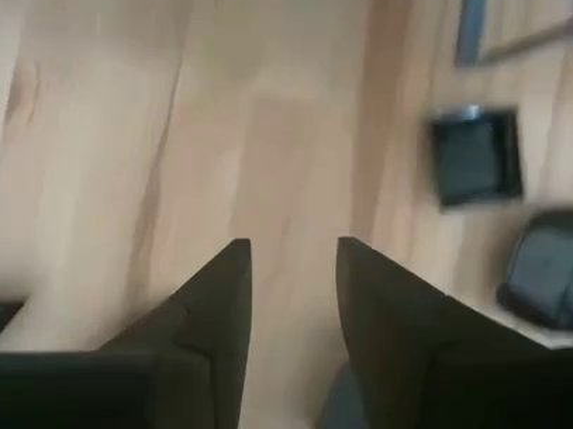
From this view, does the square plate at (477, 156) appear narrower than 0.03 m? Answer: nope
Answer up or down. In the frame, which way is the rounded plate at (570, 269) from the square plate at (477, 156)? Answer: down
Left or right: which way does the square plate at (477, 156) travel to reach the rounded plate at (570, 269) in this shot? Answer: right
